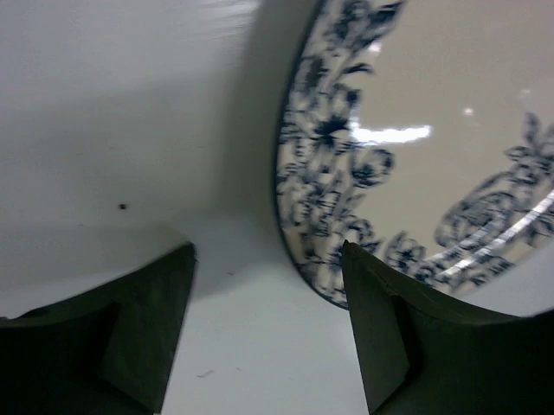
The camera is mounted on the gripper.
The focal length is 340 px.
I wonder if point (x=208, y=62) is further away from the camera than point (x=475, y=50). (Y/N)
N.
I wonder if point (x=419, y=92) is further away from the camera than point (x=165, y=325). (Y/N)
Y.
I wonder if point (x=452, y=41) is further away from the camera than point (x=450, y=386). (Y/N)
Y.
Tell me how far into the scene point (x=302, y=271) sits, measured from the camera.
14.9 cm.
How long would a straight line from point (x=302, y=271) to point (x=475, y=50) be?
11.9 cm.
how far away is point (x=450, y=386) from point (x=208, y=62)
11.1 cm.
